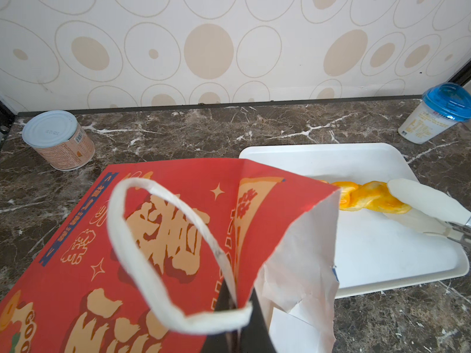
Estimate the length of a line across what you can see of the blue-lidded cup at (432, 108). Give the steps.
Actual size ~ 9.2 cm
Edges: (424, 92), (443, 130)
Size in pixels = sqrt((443 - 424)**2 + (130 - 92)**2) = 42 px
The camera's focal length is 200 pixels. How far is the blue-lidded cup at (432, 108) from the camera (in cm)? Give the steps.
Depth = focal length * actual size / size in pixels = 200 * 9.2 / 42 = 43.8 cm
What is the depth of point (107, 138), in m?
0.398
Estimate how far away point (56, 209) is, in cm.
31.8
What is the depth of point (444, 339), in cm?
29.1
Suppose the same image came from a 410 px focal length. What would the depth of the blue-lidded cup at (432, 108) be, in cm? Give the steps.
Depth = focal length * actual size / size in pixels = 410 * 9.2 / 42 = 89.8 cm
